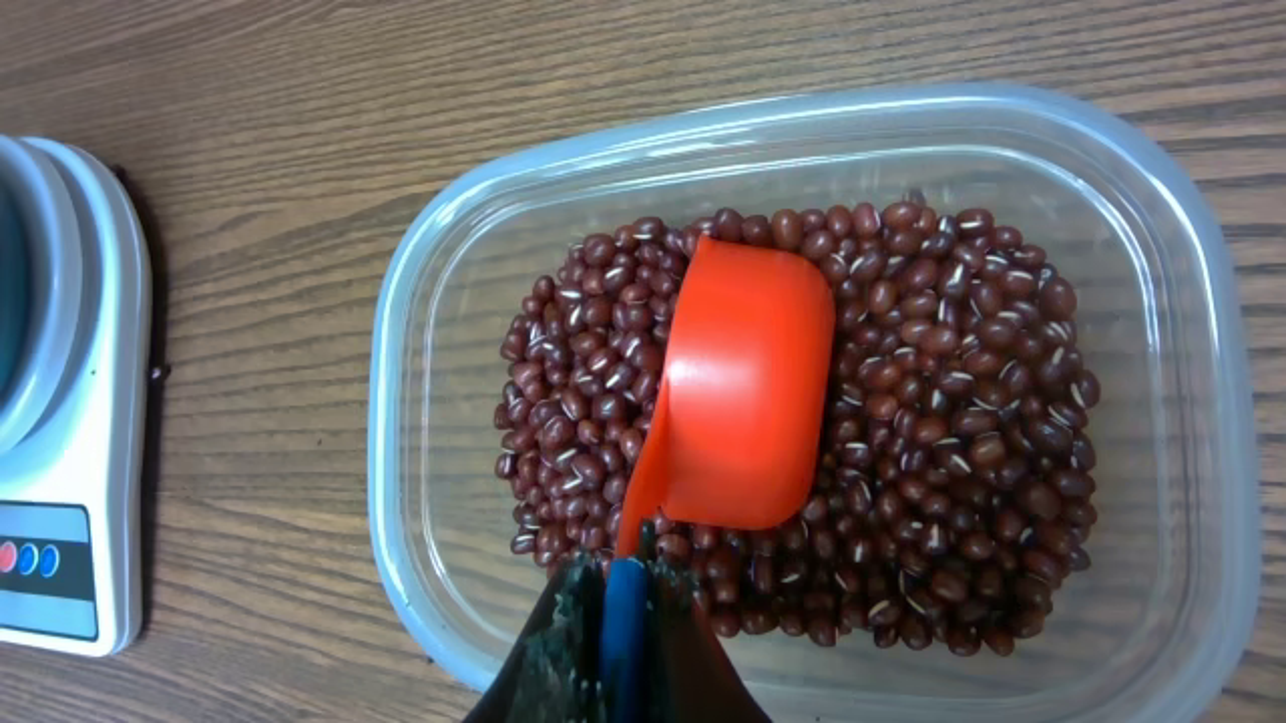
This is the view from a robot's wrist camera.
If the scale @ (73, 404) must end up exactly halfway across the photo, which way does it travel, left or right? Right
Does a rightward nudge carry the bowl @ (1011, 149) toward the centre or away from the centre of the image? Away from the centre
